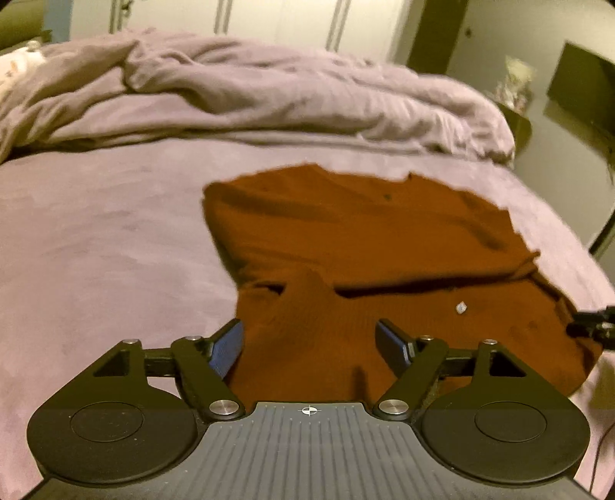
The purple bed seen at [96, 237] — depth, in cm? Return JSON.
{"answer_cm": 24}
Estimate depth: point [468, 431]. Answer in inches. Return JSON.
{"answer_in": 2}
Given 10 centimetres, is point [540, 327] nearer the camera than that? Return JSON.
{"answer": false}
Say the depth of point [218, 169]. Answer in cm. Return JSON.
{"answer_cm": 38}
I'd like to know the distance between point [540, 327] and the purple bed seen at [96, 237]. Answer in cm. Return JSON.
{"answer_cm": 51}
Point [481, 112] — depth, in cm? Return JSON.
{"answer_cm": 68}
